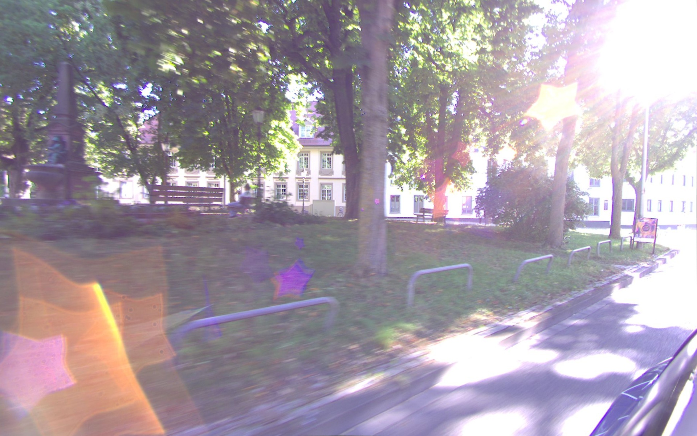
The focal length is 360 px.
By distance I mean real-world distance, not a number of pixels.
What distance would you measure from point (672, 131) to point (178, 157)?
1405 inches

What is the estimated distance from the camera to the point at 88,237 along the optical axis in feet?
19.5

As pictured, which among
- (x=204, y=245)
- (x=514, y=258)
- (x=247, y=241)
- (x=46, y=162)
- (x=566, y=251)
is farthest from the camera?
(x=46, y=162)

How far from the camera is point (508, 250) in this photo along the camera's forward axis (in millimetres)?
10130

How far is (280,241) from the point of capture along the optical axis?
7.31 metres

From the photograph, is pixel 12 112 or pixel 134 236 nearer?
pixel 134 236

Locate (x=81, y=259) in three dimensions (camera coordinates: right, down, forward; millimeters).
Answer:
(-3519, 584, 4826)

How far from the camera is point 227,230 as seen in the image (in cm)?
749

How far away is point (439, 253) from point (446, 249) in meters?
0.51

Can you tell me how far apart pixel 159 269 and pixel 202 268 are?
0.56 metres

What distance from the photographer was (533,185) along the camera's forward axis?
41.8 ft

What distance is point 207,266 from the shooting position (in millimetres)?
5324

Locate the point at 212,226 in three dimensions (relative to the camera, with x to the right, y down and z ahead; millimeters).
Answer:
(-2724, 244, 7488)

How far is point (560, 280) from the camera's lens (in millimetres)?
6928

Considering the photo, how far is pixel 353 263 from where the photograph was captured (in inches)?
249

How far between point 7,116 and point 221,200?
2385cm

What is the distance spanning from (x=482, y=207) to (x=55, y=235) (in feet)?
44.1

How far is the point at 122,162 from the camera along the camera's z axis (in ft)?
68.0

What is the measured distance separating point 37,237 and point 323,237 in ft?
17.0

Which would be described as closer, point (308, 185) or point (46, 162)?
point (46, 162)

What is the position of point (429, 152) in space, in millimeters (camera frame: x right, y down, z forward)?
(5786, -3966, 24226)

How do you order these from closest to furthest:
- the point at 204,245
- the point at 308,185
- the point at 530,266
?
the point at 204,245 < the point at 530,266 < the point at 308,185

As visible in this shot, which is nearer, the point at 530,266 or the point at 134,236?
the point at 134,236
